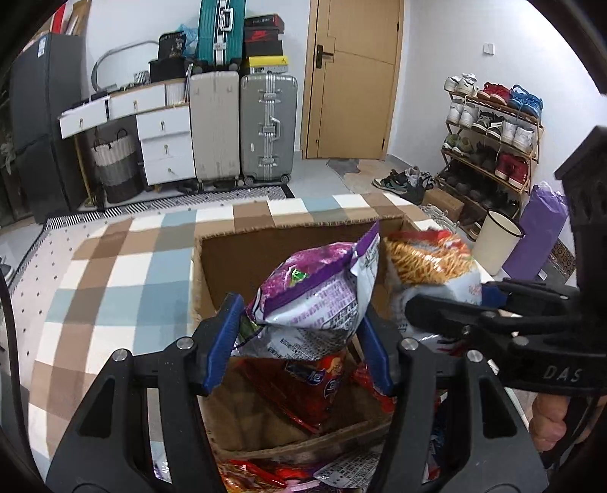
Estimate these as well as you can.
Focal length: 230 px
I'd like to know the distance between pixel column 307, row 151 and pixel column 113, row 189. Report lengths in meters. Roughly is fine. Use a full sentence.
In the real scene, pixel column 307, row 151 and pixel column 113, row 189 are separated by 1.9 metres, point to point.
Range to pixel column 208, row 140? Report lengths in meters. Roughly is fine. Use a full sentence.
From the lens, pixel column 208, row 140 is about 1.4 metres away.
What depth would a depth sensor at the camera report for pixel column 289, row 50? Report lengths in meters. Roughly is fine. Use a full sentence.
The camera sees pixel column 289, row 50 at a depth of 1.7 metres.
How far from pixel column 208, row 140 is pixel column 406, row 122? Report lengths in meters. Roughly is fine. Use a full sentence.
Going straight from pixel column 406, row 122 to pixel column 208, row 140 covers 2.2 metres.
